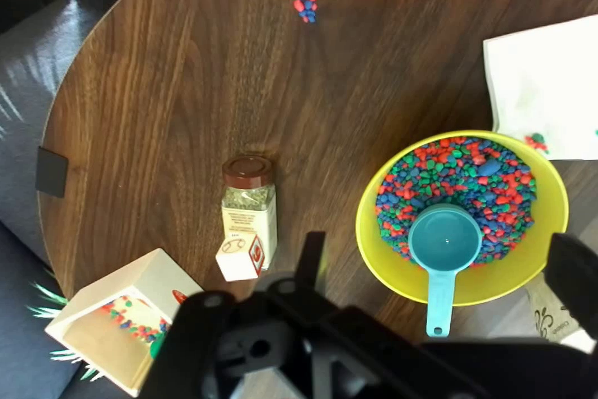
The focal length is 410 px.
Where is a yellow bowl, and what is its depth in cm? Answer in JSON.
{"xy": [550, 196], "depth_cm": 34.2}
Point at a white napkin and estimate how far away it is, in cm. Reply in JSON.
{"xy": [566, 84], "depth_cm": 33.8}
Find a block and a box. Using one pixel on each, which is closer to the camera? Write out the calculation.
Block: at (240, 258), depth ≈ 36.3 cm
Box: at (160, 274), depth ≈ 43.8 cm
Comparison: 36.3 < 43.8
Closer to the camera: block
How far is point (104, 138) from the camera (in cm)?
39.0
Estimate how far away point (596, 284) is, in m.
0.127
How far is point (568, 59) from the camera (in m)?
0.330
